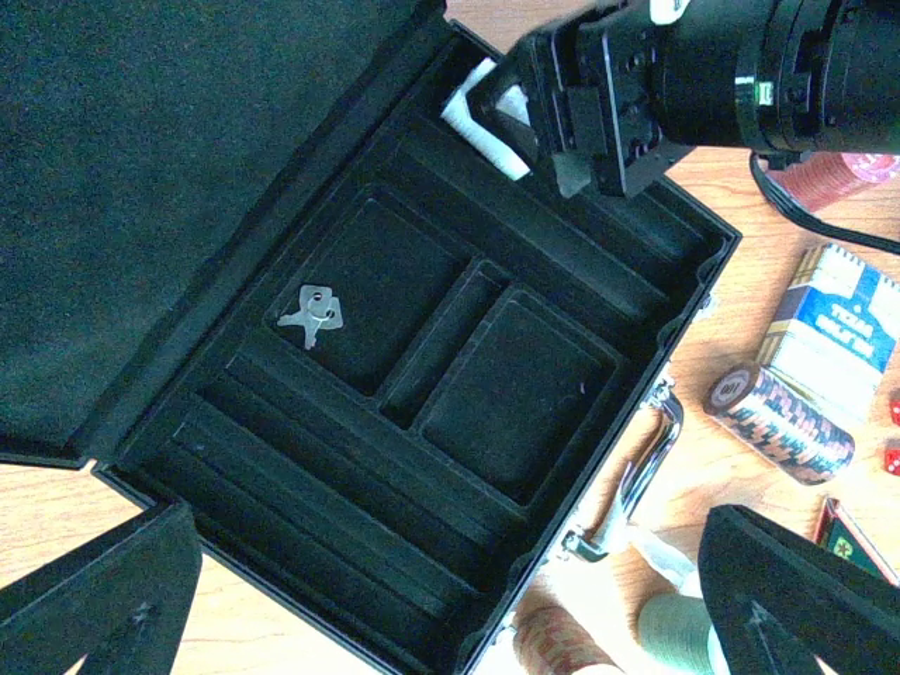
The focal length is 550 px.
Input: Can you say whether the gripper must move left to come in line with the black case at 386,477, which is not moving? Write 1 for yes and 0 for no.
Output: 1
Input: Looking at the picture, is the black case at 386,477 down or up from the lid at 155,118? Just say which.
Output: Down
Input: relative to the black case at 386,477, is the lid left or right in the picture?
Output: Left
